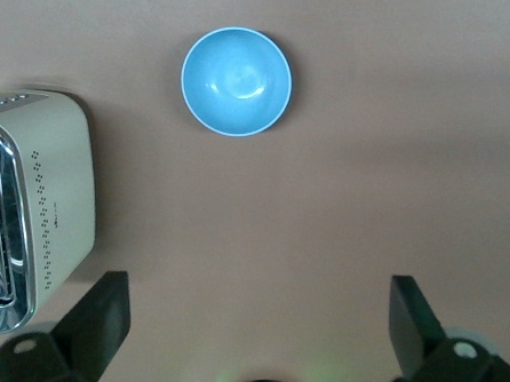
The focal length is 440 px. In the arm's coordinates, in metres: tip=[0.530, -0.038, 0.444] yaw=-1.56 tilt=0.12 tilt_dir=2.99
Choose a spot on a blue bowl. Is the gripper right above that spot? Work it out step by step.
Blue bowl: at (234, 76)
Spot straight below the gripper: (286, 111)
Error right in the picture ≈ -0.066 m
Error up in the picture ≈ 0.050 m
Picture right, in the arm's axes = (cos(yaw), sin(yaw)) = (cos(-1.56), sin(-1.56)) = (0.011, -1.000)
Picture up, in the arm's axes = (-sin(yaw), cos(yaw)) = (1.000, 0.011)
Move = error right · picture right + error up · picture up = -0.066 · (0.011, -1.000) + 0.050 · (1.000, 0.011) = (0.049, 0.067) m
Target = tip + move = (0.530, -0.038) + (0.049, 0.067) = (0.579, 0.029) m
Length of the move = √(0.049² + 0.067²) = 0.083 m
Lined up (within 0.02 m)? 0.083 ≥ 0.02, so no
